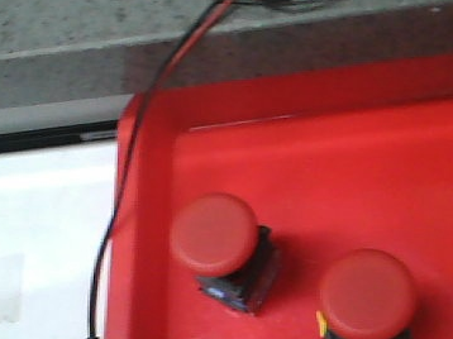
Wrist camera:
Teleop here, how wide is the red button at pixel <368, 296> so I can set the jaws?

36 mm

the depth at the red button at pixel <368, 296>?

242 mm

